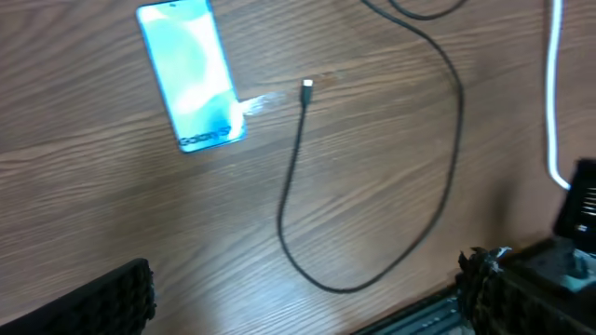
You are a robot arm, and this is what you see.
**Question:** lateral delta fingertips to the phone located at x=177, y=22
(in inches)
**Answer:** 5 in left

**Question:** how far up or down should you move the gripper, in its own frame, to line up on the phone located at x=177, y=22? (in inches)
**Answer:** 3 in up

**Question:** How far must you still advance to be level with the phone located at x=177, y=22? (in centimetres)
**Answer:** approx. 28 cm

